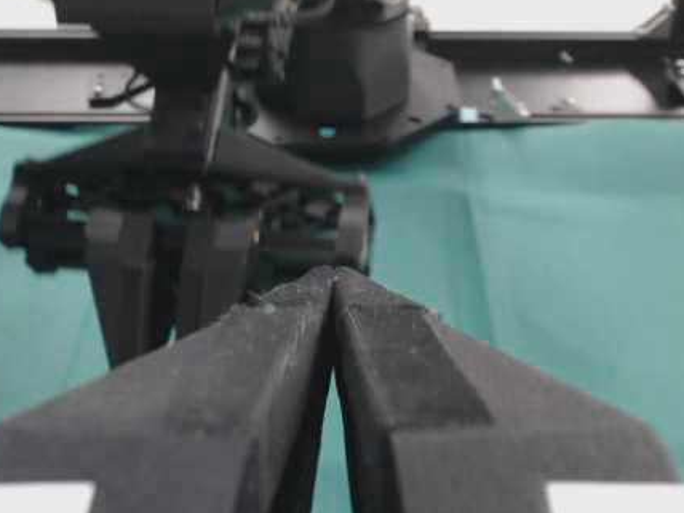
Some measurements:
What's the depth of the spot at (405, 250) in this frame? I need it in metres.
0.589 metres
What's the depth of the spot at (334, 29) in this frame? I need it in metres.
0.630 metres
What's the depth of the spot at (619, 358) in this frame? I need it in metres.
0.520 metres
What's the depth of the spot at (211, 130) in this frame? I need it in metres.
0.341 metres
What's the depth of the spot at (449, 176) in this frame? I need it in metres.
0.651 metres
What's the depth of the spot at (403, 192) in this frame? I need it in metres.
0.637 metres
